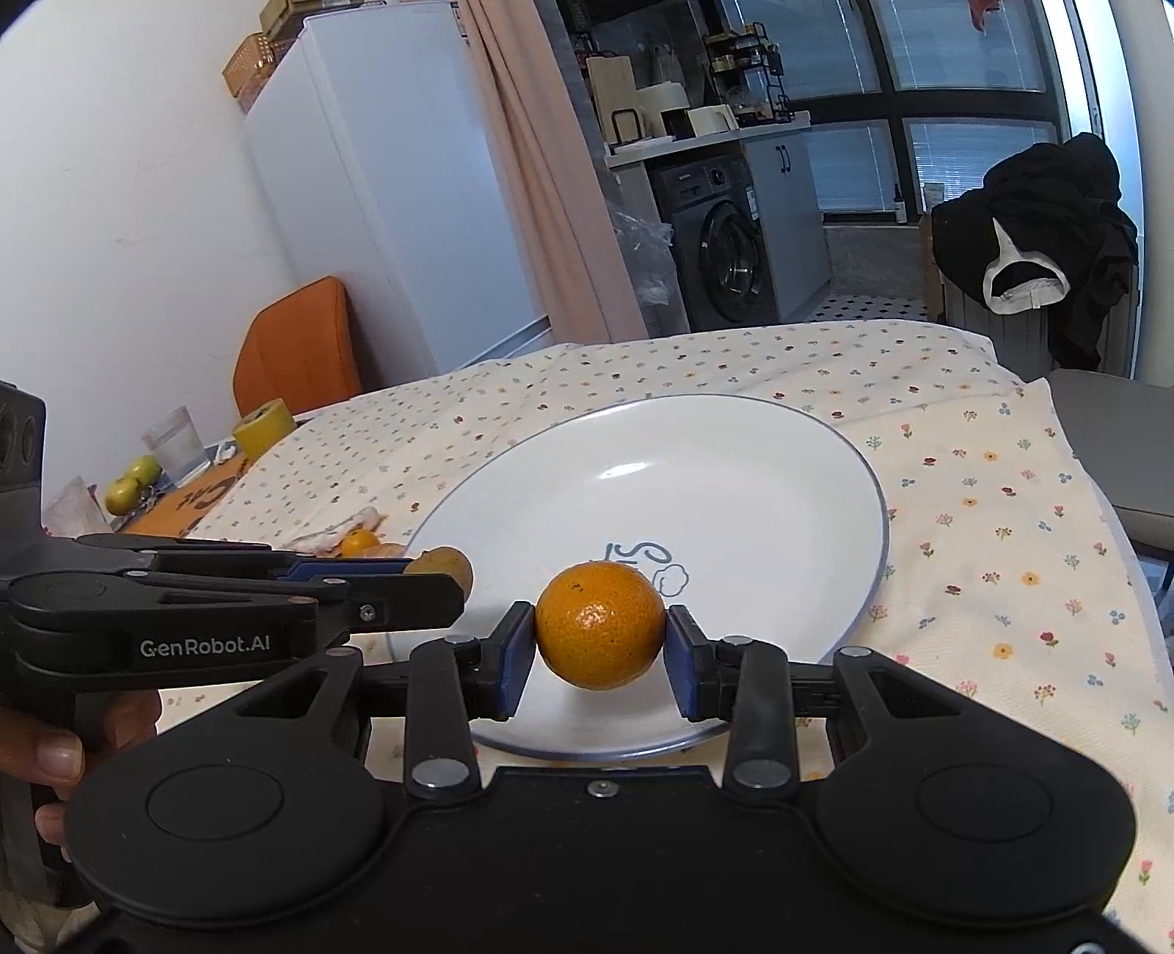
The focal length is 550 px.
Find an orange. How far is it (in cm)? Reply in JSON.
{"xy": [600, 624], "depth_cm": 12.5}
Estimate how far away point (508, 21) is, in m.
0.900
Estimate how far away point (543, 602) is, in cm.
13.5
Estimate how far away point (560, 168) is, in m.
1.106
